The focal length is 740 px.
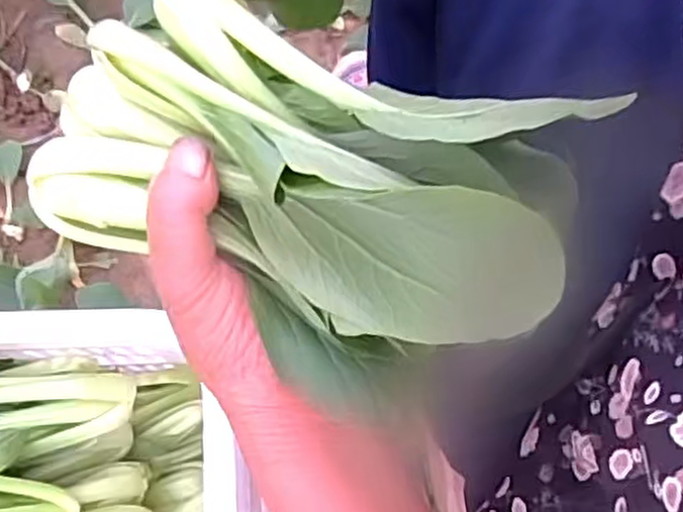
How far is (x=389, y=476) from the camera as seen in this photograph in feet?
1.000

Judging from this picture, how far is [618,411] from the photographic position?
0.912ft

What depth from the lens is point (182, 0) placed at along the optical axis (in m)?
0.273

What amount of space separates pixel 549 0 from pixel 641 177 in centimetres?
9.6

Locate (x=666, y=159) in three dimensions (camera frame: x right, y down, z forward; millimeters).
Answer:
(156, -46, 362)

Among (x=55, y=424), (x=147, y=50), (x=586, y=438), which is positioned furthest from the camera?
(x=55, y=424)

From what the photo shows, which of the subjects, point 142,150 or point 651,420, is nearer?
point 651,420

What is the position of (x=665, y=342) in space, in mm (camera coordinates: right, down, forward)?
(117, 32, 268)

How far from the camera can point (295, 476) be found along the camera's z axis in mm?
294

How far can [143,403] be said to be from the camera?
0.484m

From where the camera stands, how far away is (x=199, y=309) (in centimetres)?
28.5

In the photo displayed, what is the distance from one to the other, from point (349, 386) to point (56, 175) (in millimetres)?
145

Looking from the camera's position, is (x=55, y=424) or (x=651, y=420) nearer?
(x=651, y=420)

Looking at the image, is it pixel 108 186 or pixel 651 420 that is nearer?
pixel 651 420

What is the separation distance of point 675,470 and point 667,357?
57 millimetres

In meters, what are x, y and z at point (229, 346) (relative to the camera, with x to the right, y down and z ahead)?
(-0.045, 0.037, 0.293)

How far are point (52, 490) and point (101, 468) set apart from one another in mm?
61

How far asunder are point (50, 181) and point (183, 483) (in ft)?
0.810

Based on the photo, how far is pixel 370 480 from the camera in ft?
0.986

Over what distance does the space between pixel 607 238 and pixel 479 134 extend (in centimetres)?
15.3

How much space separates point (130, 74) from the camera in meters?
0.279

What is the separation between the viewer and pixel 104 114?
0.980 ft

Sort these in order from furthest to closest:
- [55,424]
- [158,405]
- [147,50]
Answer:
1. [158,405]
2. [55,424]
3. [147,50]
